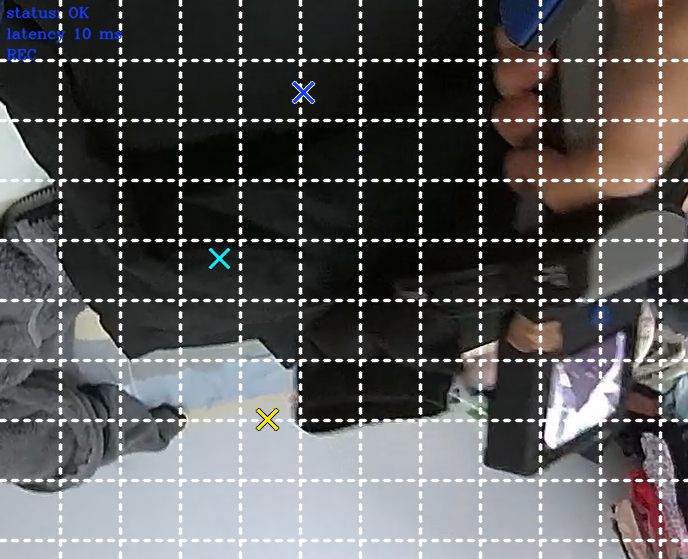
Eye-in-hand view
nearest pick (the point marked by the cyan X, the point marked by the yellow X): the point marked by the cyan X
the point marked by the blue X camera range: 308 mm
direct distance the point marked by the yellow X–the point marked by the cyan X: 1673 mm
